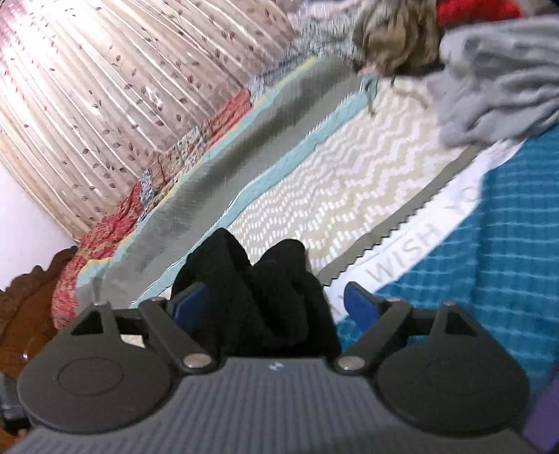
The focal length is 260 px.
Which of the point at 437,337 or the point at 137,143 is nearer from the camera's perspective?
the point at 437,337

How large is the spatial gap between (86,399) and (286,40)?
1.34m

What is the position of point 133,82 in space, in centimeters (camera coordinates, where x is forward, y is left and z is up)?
(100.4, 74.1, 75.2)

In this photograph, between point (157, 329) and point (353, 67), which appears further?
point (353, 67)

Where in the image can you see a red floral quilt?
(115, 224)

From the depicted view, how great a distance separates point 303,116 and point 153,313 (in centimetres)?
57.4

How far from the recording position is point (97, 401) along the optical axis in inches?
1.43

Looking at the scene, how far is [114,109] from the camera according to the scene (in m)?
1.05

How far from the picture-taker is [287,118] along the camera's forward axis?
1.859 feet

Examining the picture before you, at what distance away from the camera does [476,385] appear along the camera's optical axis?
0.134 ft

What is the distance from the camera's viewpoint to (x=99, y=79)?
0.95 meters

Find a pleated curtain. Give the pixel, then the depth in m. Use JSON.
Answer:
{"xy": [87, 98], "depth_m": 0.986}

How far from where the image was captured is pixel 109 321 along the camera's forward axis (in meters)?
0.07

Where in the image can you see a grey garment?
(496, 91)

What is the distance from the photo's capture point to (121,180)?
1.26 meters

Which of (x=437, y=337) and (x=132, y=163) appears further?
(x=132, y=163)

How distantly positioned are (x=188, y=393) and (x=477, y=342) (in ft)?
0.25

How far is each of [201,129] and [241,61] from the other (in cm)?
40.8

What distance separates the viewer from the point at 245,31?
0.96m

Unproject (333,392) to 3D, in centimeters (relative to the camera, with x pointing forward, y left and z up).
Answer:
(4.8, -1.1, -3.4)
